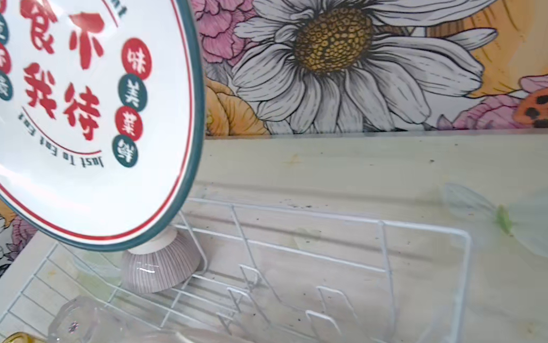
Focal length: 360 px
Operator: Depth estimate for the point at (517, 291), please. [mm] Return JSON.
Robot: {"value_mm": 362}
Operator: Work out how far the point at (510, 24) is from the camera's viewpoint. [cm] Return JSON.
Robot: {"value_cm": 43.4}
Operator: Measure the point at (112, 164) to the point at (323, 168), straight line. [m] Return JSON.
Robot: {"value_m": 0.378}
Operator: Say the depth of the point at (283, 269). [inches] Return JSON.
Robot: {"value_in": 17.4}
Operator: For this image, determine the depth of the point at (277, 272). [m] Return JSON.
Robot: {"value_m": 0.439}
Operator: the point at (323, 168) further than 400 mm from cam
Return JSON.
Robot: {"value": true}
